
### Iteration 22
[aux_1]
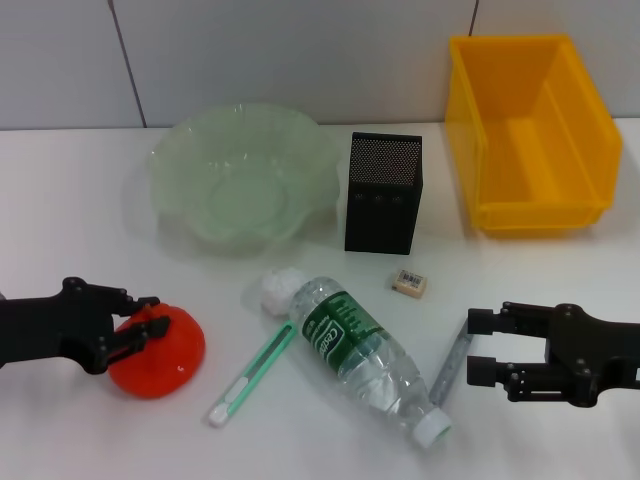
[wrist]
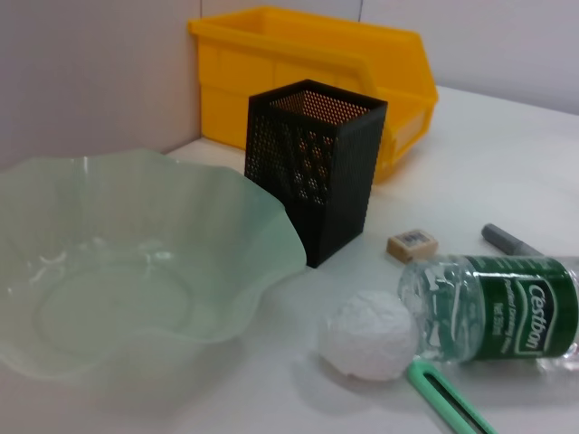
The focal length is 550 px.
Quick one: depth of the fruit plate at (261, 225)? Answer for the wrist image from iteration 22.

0.356 metres

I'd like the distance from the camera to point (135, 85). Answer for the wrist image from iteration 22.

0.485 metres


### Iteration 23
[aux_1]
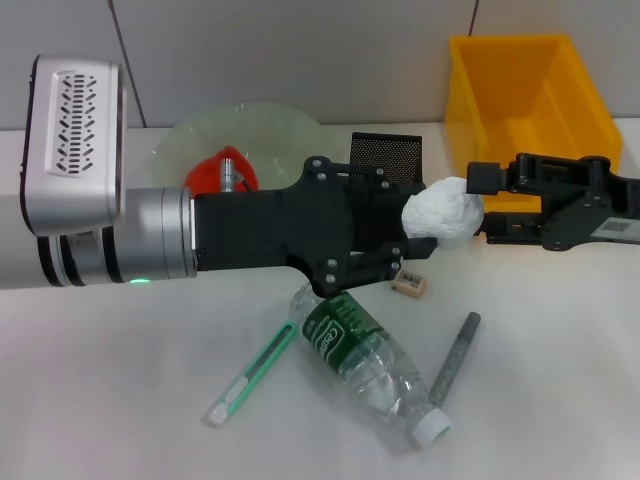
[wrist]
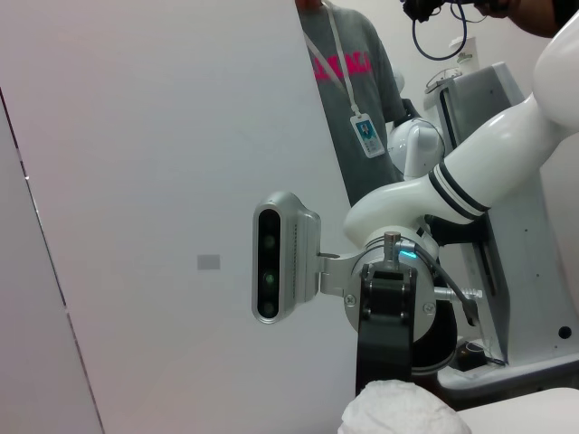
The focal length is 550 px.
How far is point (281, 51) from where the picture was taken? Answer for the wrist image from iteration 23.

0.721 metres

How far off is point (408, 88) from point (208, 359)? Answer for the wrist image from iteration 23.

1.803 metres

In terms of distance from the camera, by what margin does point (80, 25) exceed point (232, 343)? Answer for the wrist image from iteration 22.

0.095 metres

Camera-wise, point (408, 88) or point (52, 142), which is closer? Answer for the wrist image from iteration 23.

point (52, 142)

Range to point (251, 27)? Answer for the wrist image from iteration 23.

0.718 metres

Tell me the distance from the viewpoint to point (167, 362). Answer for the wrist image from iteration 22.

0.306 metres

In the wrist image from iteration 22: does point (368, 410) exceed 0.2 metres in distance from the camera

yes

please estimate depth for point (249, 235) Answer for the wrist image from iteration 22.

0.363 metres

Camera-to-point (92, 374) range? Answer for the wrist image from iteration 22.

0.294 metres

